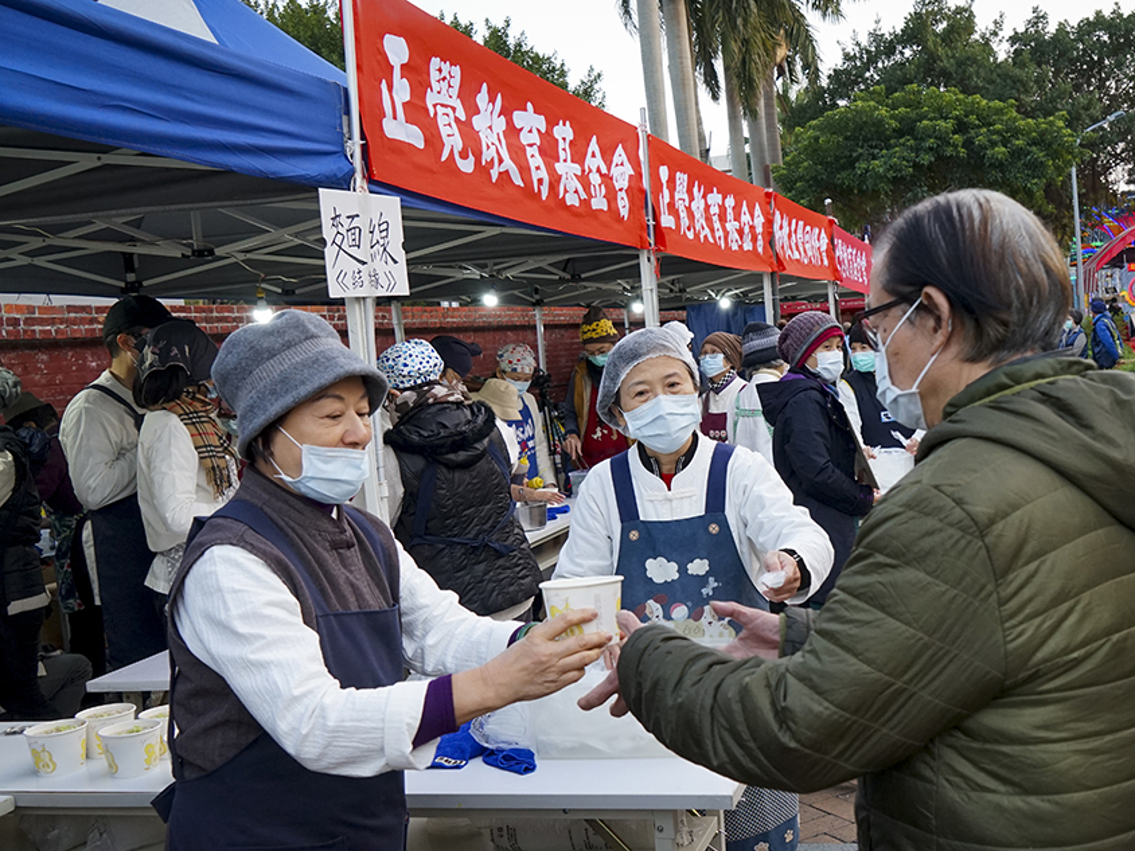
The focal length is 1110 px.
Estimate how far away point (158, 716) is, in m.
2.998
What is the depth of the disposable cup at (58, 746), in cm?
297.1
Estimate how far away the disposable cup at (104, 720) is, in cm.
303.9
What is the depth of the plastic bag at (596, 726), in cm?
273.6
